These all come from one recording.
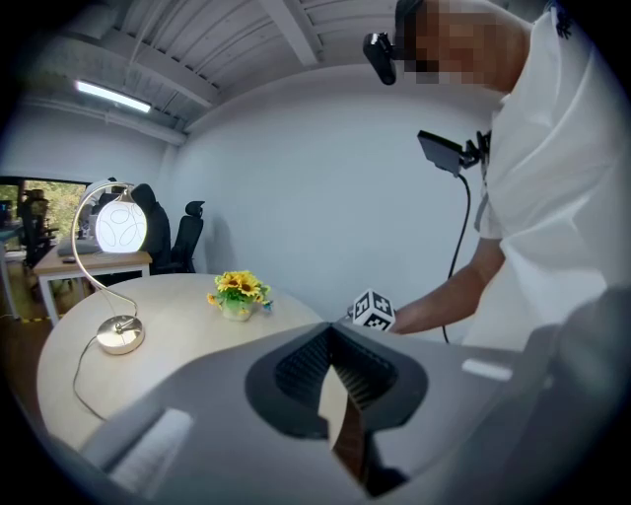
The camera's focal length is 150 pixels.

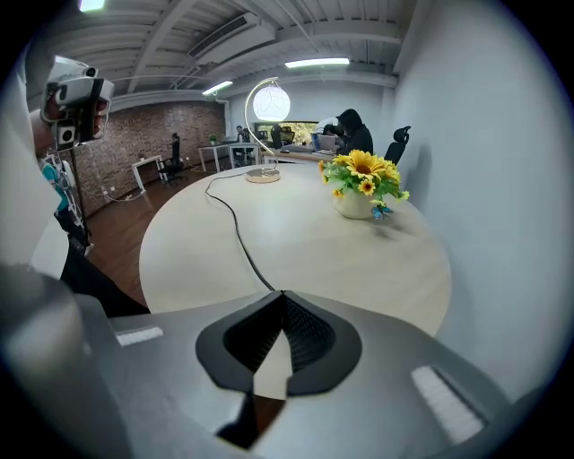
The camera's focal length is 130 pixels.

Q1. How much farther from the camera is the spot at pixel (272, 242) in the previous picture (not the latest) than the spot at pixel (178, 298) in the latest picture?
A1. 3.4 feet

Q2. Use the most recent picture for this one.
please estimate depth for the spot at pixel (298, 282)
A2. 0.7 feet

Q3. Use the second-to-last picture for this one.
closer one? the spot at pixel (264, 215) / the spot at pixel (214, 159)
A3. the spot at pixel (264, 215)

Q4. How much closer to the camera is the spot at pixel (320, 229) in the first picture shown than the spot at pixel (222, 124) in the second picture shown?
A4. 10.4 feet

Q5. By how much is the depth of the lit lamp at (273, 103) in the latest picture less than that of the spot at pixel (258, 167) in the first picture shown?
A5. 2.9 feet

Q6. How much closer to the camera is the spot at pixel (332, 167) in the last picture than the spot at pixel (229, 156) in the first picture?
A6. 3.5 feet

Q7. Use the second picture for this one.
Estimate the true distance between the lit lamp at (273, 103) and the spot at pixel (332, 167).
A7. 1.0 feet

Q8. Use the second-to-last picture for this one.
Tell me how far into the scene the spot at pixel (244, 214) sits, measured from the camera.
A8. 4.3 feet

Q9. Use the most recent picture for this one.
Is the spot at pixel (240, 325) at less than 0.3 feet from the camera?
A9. yep

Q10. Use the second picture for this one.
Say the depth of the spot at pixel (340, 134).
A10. 6.7 feet

